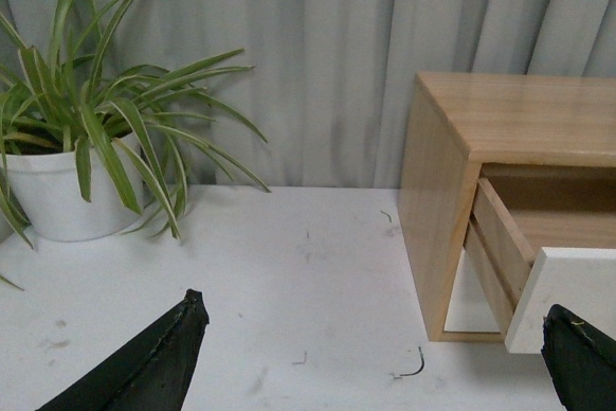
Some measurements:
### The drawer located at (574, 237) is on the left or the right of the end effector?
right

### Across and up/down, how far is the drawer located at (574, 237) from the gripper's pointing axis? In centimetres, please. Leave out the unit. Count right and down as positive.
[20.4, 13.3]

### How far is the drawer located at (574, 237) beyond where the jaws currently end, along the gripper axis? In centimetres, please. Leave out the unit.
22.8

